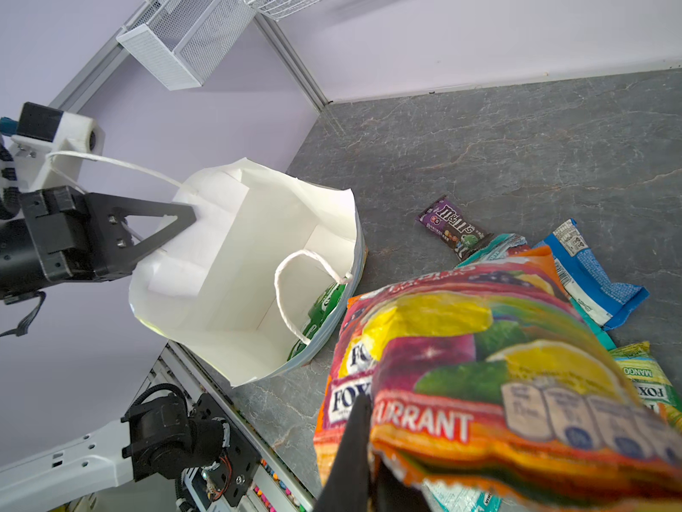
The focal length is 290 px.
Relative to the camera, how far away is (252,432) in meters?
0.500

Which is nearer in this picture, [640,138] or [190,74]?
[640,138]

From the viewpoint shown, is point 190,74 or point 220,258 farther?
point 190,74

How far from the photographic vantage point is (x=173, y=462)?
424mm

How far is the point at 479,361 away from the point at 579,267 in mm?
327

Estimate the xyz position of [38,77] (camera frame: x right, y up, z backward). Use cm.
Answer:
(-47.9, 26.6, -49.8)

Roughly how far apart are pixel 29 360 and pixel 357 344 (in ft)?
2.454

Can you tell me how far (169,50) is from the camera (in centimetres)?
47.7

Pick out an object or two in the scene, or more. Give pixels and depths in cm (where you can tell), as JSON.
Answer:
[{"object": "bag", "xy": [240, 266], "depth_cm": 37.1}, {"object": "green packet", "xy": [324, 305]}]

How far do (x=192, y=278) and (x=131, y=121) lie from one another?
17.67 inches

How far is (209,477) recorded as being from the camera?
0.486 meters

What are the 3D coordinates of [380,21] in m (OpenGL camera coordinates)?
(0.081, 0.446, -0.568)

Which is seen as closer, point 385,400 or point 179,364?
point 385,400

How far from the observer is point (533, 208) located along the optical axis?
39.0 cm

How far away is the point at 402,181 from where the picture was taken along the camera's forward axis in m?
0.549

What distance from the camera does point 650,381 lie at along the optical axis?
23.7cm

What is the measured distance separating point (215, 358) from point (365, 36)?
0.648 meters

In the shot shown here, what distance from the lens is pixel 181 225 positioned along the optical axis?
299mm
